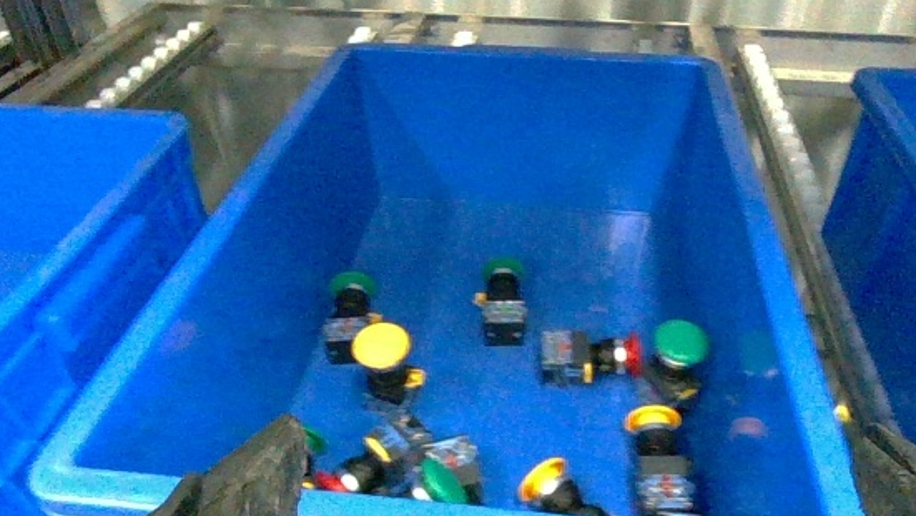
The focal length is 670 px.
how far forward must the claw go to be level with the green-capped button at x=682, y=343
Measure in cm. about 31.8 cm
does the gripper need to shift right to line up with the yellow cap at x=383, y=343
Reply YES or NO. NO
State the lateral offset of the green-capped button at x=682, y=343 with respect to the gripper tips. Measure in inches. right: 4.5 in
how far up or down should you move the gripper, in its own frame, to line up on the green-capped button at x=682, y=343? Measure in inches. down: 7.9 in
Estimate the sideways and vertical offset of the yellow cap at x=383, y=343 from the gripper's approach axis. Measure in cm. left: 10.3 cm, down: 20.9 cm
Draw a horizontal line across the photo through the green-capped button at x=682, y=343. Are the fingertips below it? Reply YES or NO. YES
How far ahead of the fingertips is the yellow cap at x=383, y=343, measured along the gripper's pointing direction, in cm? about 33.1 cm
